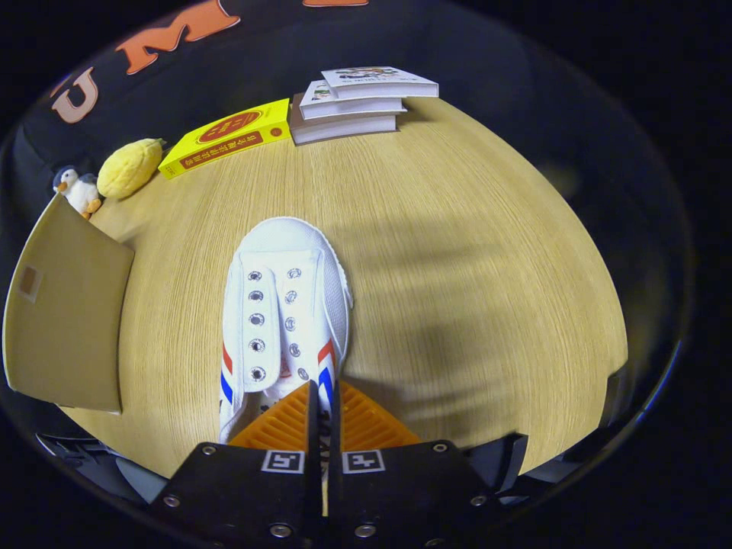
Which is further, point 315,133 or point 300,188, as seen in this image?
point 315,133

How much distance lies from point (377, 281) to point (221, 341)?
14.6cm

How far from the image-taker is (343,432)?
8.7cm

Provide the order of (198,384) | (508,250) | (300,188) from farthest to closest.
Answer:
(300,188) > (508,250) > (198,384)

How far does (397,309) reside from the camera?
18.9 cm

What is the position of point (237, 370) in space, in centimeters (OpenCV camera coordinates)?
(-7.5, 6.7, 12.5)

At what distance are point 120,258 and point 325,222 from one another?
28.8 cm

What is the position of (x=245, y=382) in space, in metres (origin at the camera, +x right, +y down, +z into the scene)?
(-0.070, 0.075, 0.124)

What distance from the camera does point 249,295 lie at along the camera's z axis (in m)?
0.152

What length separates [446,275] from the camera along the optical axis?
0.201m

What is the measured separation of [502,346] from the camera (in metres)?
0.168

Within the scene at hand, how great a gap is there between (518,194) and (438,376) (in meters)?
0.248

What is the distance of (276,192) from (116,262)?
0.802ft

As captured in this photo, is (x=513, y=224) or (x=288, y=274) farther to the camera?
(x=513, y=224)

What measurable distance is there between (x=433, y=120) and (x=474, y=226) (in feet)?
0.901

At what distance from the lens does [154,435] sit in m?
0.128

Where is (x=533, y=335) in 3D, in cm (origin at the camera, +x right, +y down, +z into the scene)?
(14.2, 5.4, 16.9)

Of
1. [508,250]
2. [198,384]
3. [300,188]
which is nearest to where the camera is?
[198,384]

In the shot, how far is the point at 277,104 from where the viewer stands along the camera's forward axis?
37.3 cm

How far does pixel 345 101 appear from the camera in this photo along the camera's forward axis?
27.6cm

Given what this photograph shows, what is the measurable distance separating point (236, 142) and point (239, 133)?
0.067 feet

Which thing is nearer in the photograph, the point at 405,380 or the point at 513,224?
the point at 405,380

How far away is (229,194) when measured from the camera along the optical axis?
275 millimetres
